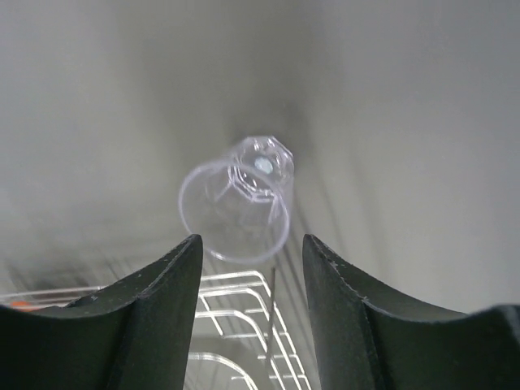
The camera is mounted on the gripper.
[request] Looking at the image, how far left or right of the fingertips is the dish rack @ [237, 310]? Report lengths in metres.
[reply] 0.018 m left or so.
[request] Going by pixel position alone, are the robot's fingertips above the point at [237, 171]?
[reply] No.
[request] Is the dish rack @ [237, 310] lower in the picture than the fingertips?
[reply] Yes.
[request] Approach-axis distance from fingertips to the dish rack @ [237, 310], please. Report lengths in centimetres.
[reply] 3.5 cm in the pointing direction.
